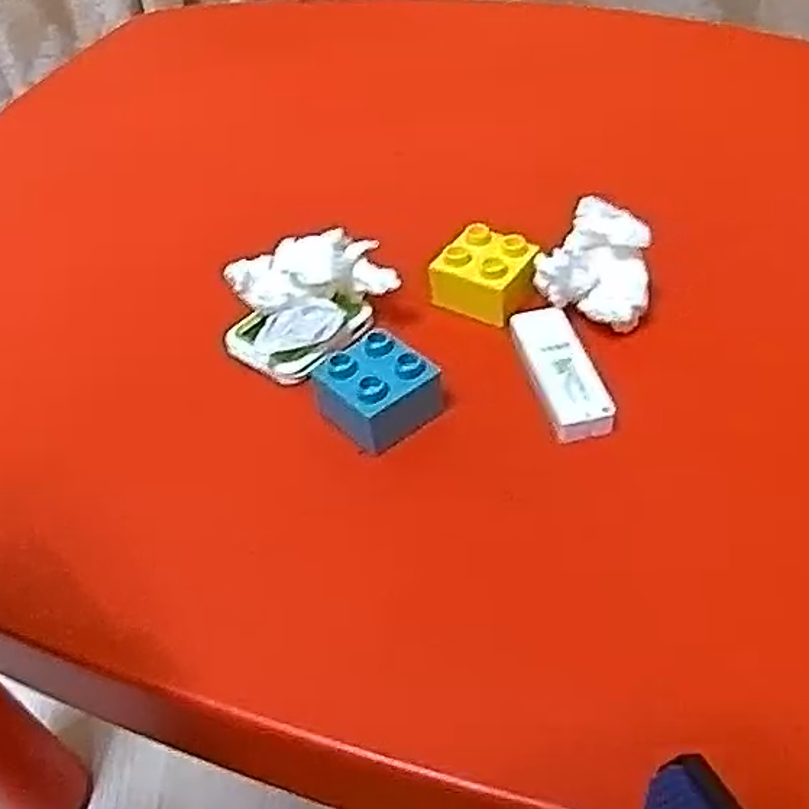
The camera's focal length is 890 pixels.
(1) Is the yellow toy brick located at (481, 271) more than 2 inches wide?
Solution: no
(2) Please say whether the blue block located at (375, 388) is narrow enough for gripper fingers that open to 0.6 inches.
Solution: no
(3) The blue block located at (375, 388) needs to end up where the yellow toy brick located at (481, 271) is; how far left/right, up/down and forward/back should it go by the camera's axes?
Solution: 1.7 inches to the right, then 1.9 inches up, then 1.2 inches forward
